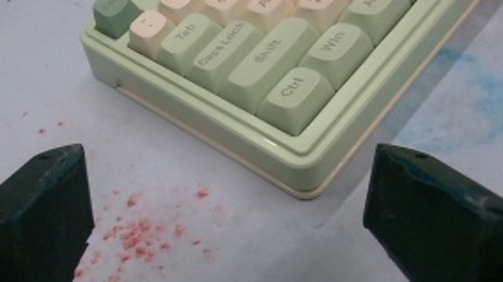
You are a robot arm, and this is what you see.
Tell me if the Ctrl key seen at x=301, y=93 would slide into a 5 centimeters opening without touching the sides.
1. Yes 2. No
1.
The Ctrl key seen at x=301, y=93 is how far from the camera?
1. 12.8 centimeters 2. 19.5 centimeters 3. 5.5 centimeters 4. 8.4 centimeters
1.
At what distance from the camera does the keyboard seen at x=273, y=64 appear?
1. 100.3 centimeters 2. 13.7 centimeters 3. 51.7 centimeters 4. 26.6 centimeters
2.
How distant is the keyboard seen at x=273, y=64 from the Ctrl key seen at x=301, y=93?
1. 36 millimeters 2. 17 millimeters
2.
